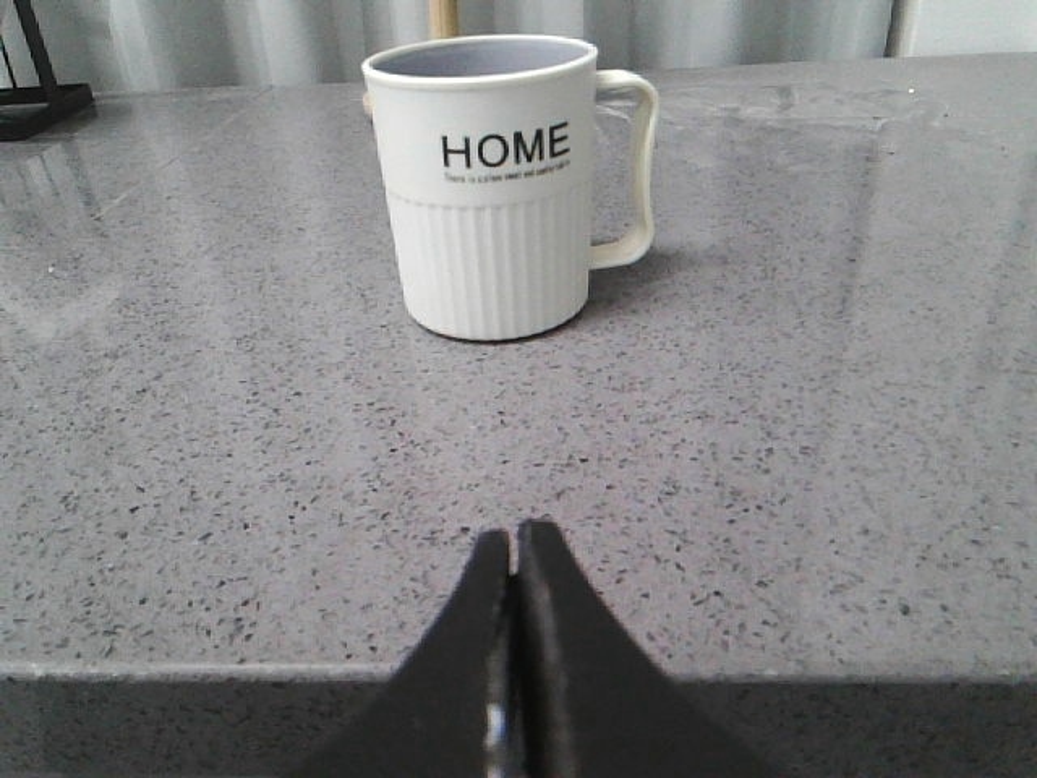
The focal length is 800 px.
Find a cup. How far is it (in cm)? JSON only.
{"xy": [495, 185], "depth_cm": 26.7}
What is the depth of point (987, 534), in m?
0.20
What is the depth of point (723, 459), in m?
0.23
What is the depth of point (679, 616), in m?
0.19
